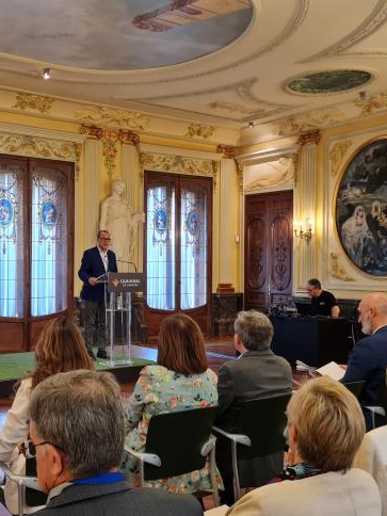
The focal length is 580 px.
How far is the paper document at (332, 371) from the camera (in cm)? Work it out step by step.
Edge pixels: (316, 369), (343, 378)
Physical span ≈ 17.2 cm
Span in the image = √((343 - 316)² + (378 - 369)²) = 28 px
Depth = focal length × physical span / span in the image = 580 × 17.2 / 28 = 356.3 cm
